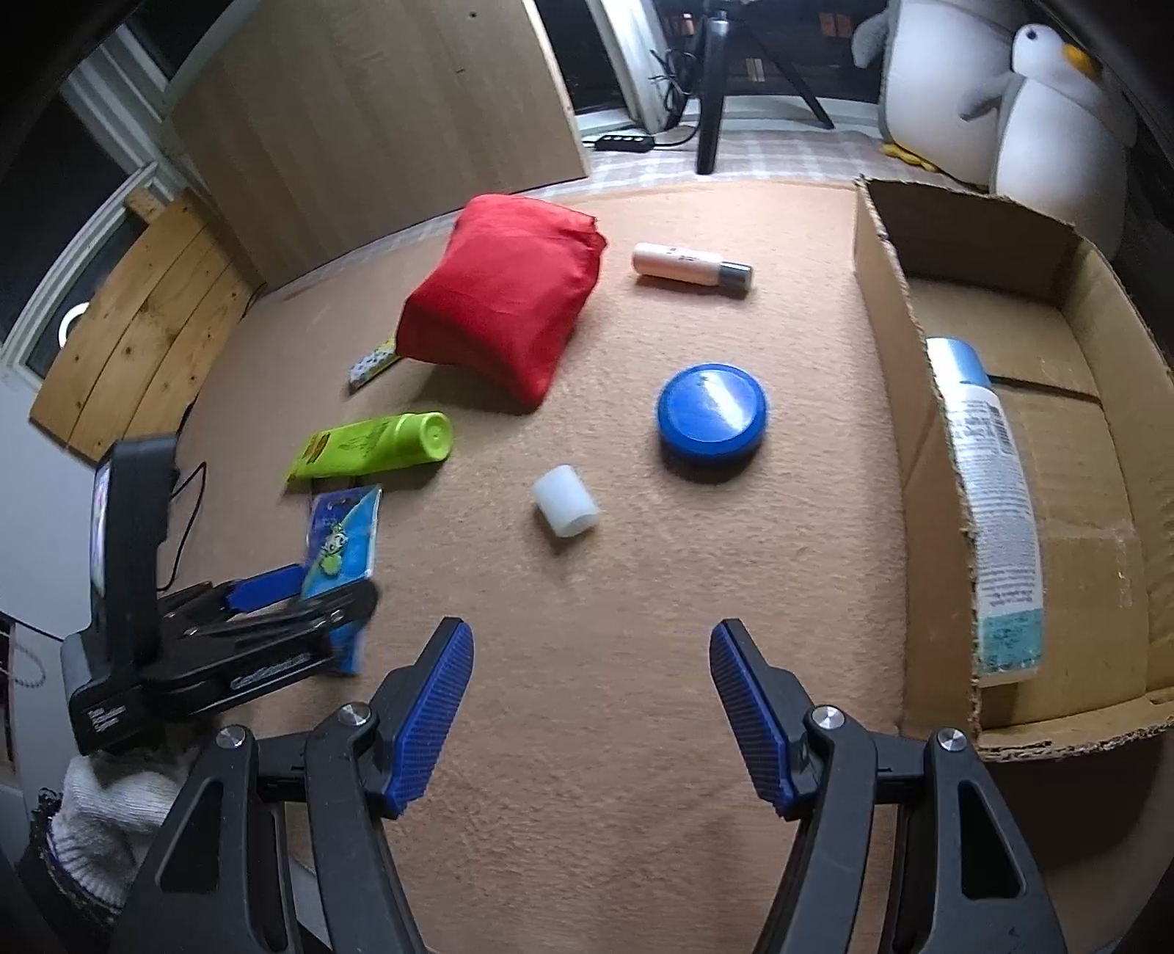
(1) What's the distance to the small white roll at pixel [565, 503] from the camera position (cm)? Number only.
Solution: 19.4
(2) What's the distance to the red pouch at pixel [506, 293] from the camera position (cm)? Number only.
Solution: 22.0
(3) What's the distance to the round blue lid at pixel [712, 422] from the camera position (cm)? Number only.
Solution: 18.5
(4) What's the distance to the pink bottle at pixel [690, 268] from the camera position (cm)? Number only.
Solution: 22.8
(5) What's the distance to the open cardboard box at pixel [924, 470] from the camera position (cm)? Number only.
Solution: 12.6
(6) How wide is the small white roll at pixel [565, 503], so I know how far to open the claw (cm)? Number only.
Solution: 2.4
